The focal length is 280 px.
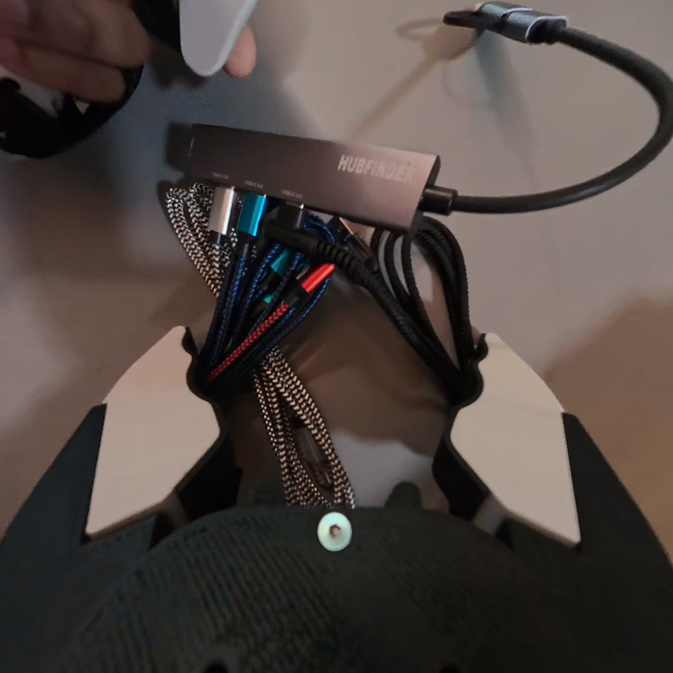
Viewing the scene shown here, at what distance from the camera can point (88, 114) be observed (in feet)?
0.41

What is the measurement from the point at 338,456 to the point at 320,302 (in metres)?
0.07

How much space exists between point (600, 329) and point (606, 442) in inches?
2.09

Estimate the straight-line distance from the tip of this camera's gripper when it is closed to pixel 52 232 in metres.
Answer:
0.16

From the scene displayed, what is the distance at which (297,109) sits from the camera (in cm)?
14.9

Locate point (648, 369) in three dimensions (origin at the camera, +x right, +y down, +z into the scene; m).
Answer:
(0.148, 0.016, 0.134)

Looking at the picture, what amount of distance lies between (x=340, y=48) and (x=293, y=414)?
19.3 centimetres

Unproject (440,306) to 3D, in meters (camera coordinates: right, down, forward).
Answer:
(0.052, -0.015, 0.140)

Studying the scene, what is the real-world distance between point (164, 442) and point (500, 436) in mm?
85

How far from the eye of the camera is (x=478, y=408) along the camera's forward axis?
8.1 centimetres

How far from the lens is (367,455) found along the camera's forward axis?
13.6 centimetres

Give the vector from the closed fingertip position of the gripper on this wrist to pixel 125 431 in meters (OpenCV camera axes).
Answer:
(-0.054, 0.031, -0.073)

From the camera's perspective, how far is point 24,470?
0.14 metres

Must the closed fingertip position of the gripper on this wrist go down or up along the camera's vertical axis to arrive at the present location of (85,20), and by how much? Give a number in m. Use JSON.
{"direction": "up", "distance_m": 0.102}

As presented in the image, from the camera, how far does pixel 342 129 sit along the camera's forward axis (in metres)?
0.15

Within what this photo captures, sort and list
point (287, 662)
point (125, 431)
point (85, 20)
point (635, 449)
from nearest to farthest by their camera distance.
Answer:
point (287, 662) → point (125, 431) → point (85, 20) → point (635, 449)

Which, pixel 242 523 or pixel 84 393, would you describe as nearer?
pixel 242 523

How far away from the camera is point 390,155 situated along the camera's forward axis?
0.08 metres

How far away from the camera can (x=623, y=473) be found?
0.428 feet

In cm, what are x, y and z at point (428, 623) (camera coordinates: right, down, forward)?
(1.3, 4.1, 4.1)

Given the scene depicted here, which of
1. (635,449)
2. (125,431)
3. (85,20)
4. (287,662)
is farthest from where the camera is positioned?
(635,449)

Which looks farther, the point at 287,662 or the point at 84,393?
the point at 84,393

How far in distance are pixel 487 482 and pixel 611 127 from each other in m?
0.19

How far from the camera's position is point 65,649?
4.0 cm

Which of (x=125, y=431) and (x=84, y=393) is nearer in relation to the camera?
(x=125, y=431)

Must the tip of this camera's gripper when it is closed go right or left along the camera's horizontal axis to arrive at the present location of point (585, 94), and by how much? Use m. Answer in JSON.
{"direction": "right", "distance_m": 0.127}

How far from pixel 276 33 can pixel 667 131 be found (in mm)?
187
